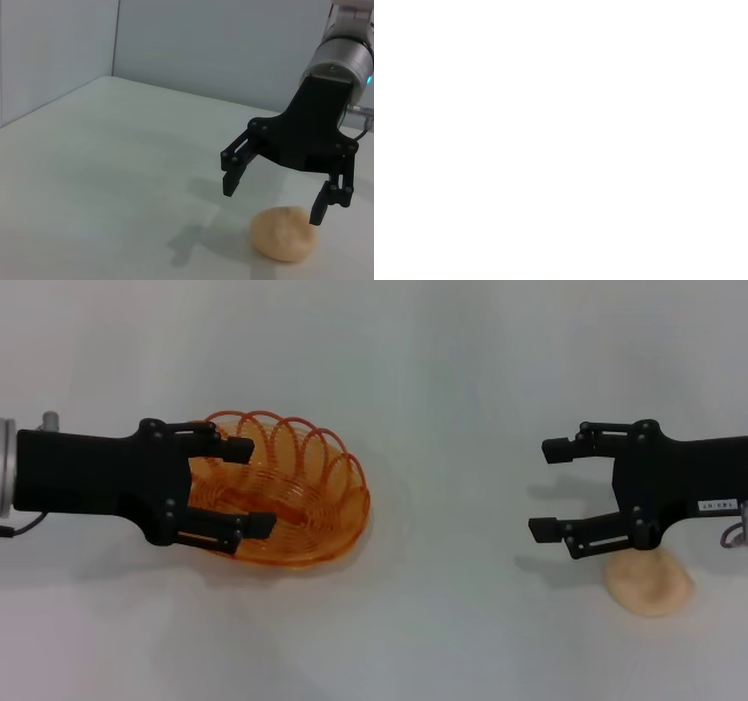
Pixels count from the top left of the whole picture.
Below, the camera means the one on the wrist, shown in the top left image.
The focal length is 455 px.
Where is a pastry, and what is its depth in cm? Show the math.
Pixel: (284, 233)
Edges: (283, 207), (283, 262)
Size in the image = 262 - 207 = 55 px
Real size ~ 5.6 cm
Distance from the camera = focal length * real size / size in the image = 455 * 5.6 / 55 = 46.3 cm
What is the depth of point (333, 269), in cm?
46.9
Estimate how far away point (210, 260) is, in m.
0.452
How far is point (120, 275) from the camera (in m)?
0.414
